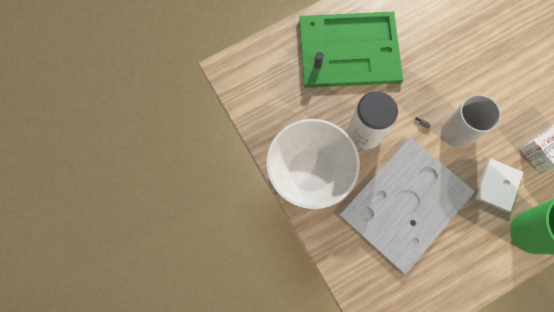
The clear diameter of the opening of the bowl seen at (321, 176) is 6 in.
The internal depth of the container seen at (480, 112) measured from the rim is 4 in.
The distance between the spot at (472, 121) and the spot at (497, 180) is 5 in.
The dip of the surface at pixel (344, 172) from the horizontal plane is 55 deg.
